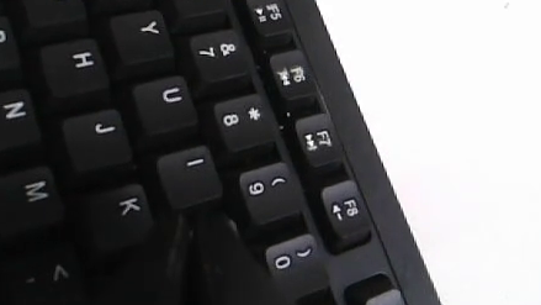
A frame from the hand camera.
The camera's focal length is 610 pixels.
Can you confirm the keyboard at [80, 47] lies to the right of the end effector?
no
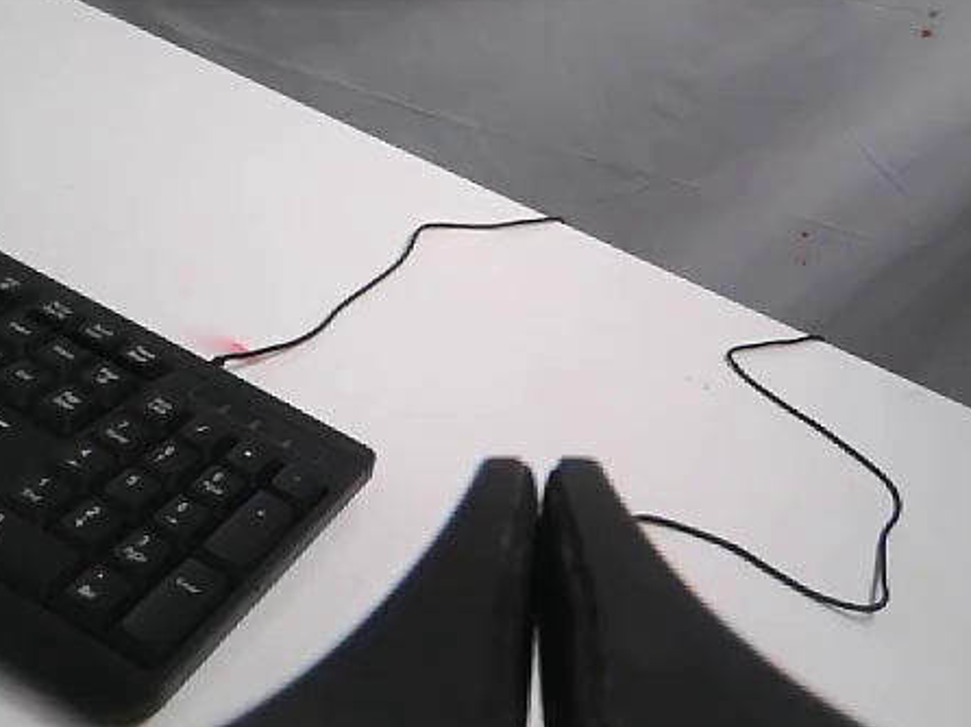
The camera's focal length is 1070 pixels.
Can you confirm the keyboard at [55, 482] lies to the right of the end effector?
no
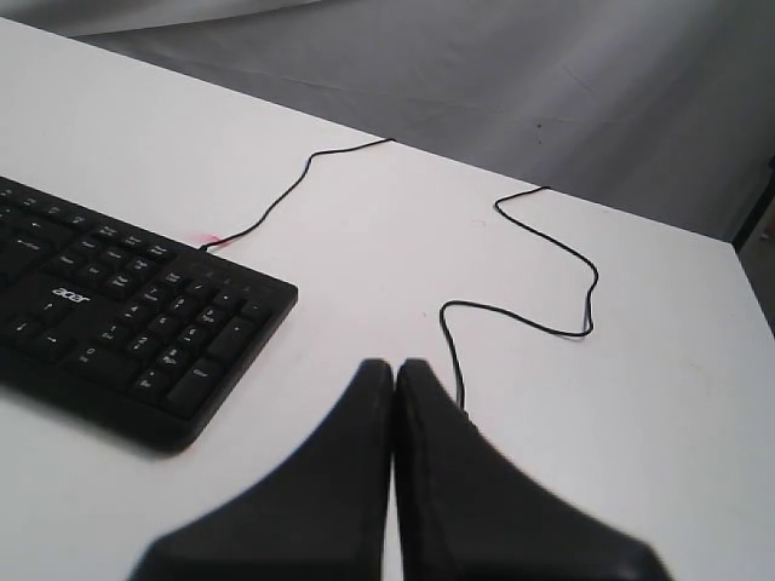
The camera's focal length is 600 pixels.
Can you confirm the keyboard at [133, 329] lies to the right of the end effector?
no
